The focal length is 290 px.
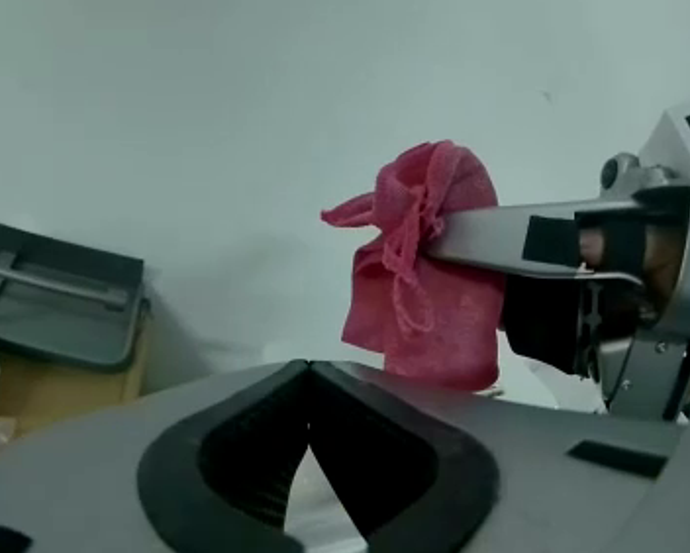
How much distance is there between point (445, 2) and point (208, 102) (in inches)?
9.85

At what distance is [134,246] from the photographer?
0.240 meters

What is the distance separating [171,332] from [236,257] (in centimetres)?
13.0

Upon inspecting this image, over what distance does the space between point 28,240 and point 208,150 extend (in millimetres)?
200

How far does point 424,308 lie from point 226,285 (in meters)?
0.229

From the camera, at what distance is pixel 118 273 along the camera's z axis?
0.241m

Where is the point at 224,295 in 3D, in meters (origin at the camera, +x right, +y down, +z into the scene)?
(-0.131, 0.023, 0.310)

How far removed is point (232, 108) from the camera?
0.206 metres

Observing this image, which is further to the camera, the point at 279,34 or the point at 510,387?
the point at 510,387

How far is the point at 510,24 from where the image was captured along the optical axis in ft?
0.799

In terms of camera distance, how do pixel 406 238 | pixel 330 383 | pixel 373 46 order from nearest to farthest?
pixel 330 383, pixel 406 238, pixel 373 46

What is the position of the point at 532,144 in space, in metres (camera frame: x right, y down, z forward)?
(0.262, -0.169, 0.351)

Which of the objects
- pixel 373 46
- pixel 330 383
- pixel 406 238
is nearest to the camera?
pixel 330 383

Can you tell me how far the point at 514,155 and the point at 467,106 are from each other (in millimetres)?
114

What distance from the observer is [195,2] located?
0.145 metres

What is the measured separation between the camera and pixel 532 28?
0.254 meters

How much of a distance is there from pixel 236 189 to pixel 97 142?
0.427 ft

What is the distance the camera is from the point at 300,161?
10.04 inches

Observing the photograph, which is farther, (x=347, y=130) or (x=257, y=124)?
(x=347, y=130)

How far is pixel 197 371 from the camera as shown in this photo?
36.8 cm

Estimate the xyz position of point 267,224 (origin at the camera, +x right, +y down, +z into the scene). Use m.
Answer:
(-0.076, -0.050, 0.280)

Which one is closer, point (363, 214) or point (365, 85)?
point (363, 214)

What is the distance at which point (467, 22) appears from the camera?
229 mm
